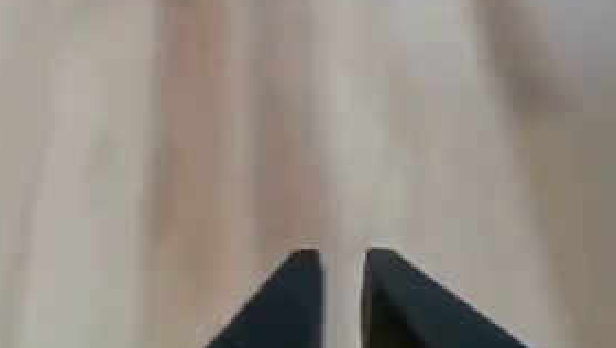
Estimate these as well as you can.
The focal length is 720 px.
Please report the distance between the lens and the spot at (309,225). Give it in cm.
30.4cm
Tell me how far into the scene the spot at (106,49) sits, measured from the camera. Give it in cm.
33.7cm
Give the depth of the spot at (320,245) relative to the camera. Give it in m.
0.300m
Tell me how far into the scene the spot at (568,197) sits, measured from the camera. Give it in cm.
33.7cm
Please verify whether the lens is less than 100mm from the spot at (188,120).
No
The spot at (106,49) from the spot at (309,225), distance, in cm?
12.9cm
